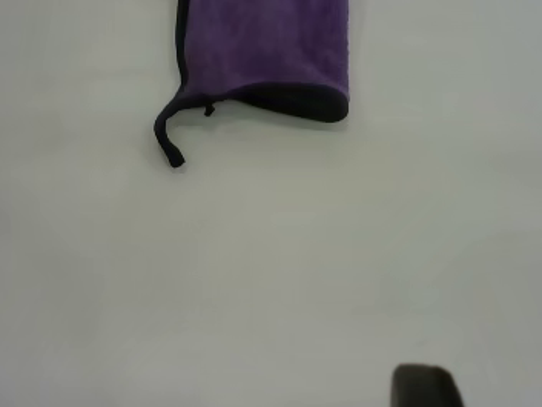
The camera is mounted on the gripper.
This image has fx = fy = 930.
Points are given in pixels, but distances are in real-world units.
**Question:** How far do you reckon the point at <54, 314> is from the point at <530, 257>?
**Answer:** roughly 10 inches

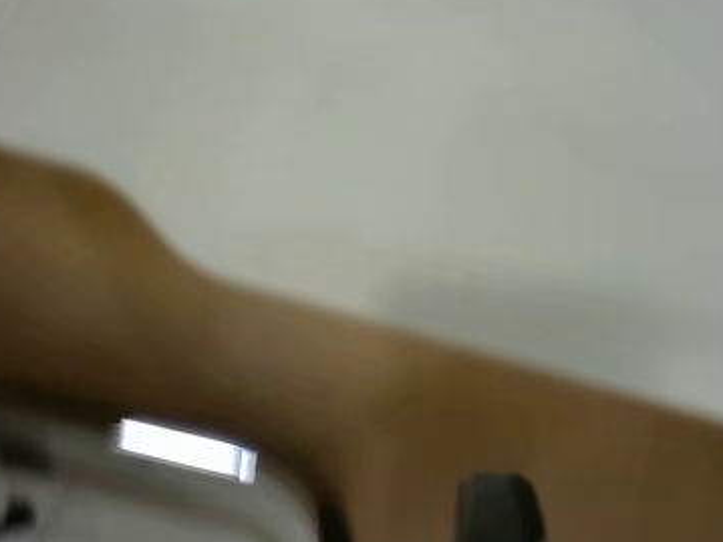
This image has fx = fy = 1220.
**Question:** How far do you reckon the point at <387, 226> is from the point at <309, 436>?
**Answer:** roughly 4 inches

